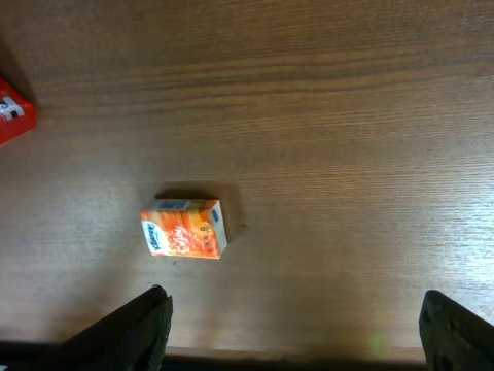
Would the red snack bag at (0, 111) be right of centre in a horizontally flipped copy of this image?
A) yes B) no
A
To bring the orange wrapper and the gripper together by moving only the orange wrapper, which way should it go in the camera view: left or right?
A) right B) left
A
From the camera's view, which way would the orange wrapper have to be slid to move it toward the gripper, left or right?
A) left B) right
B
